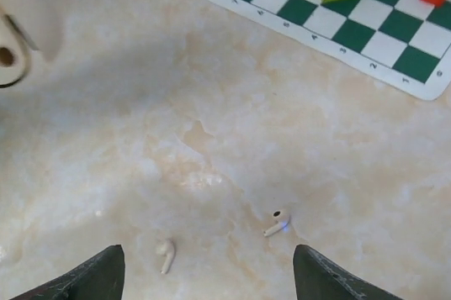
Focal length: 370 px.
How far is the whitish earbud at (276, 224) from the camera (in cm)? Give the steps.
True size ~ 2.8 cm
Edges: (271, 235), (285, 210)
Apparent size = sqrt((285 - 271)**2 + (235 - 210)**2) = 29 px
Depth = focal length * true size / apparent size = 370 * 2.8 / 29 = 35.7 cm
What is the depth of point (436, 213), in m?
0.33
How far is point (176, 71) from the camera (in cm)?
42.6
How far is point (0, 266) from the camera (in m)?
0.38
